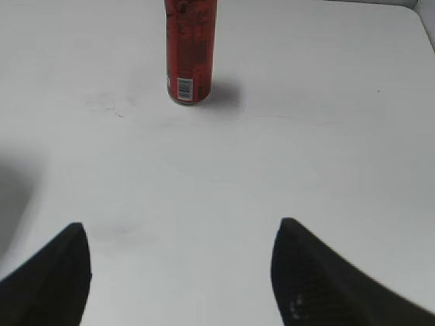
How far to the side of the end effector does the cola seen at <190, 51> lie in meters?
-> right by 0.014 m
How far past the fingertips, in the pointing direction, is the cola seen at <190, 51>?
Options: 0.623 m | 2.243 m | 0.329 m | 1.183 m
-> 0.329 m
